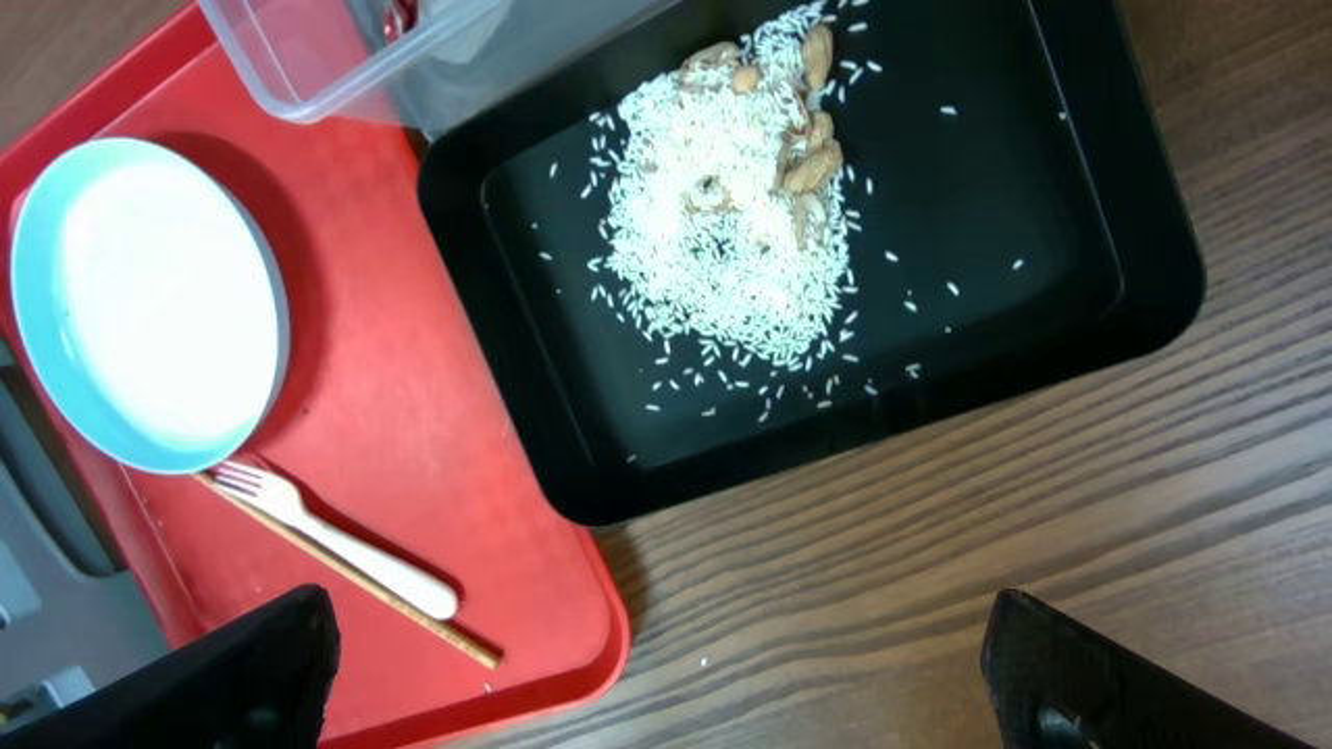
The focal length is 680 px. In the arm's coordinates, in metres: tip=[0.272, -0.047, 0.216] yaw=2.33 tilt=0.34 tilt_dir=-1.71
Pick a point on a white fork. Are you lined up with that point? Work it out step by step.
White fork: at (246, 481)
Going straight down, the gripper lands at: (766, 369)
Offset right in the image ≈ -0.297 m
Offset up in the image ≈ -0.079 m
Image right, in the arm's axes = (cos(yaw), sin(yaw)) = (cos(2.33), sin(2.33)) = (-0.688, 0.725)
Image up, in the arm's axes = (-sin(yaw), cos(yaw)) = (-0.725, -0.688)
Move = offset right × image right + offset up × image up = -0.297 × (-0.688, 0.725) + (-0.079) × (-0.725, -0.688) = (0.262, -0.161) m
Goal = tip + move = (0.272, -0.047) + (0.262, -0.161) = (0.534, -0.208) m
Length of the move = √(0.262² + (-0.161)²) = 0.308 m
Lined up (within 0.02 m)? 0.308 ≥ 0.02, so no
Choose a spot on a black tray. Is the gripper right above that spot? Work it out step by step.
Black tray: at (1029, 179)
Going straight down, the gripper lands at: (766, 369)
Offset right in the image ≈ 0.103 m
Offset up in the image ≈ 0.083 m
Image right, in the arm's axes = (cos(yaw), sin(yaw)) = (cos(2.33), sin(2.33)) = (-0.688, 0.725)
Image up, in the arm's axes = (-sin(yaw), cos(yaw)) = (-0.725, -0.688)
Move = offset right × image right + offset up × image up = 0.103 × (-0.688, 0.725) + 0.083 × (-0.725, -0.688) = (-0.131, 0.018) m
Goal = tip + move = (0.272, -0.047) + (-0.131, 0.018) = (0.141, -0.029) m
Length of the move = √((-0.131)² + 0.018²) = 0.132 m
Lined up (within 0.02 m)? 0.132 ≥ 0.02, so no
